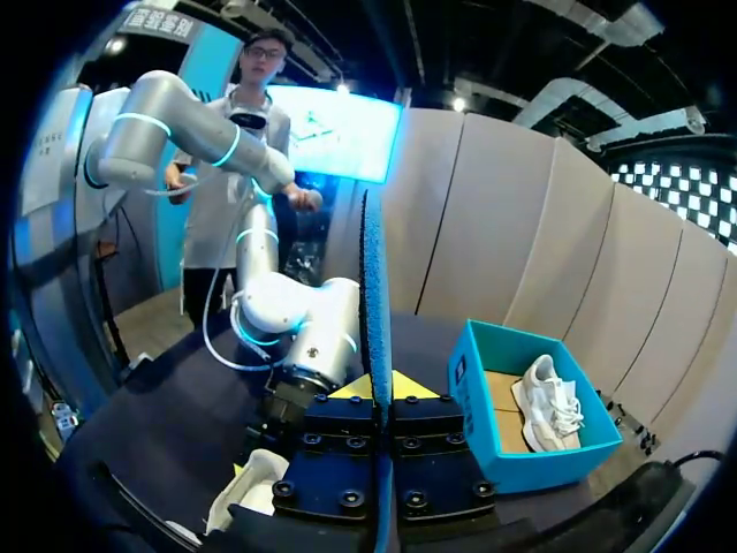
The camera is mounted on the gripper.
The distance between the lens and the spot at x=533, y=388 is 0.427 metres.
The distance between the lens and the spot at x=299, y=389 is 0.282 metres.
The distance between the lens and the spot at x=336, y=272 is 2.179 metres.
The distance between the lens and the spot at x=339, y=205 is 1.923 metres.
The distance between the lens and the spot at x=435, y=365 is 0.591 metres.
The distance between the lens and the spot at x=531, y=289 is 1.530 metres.
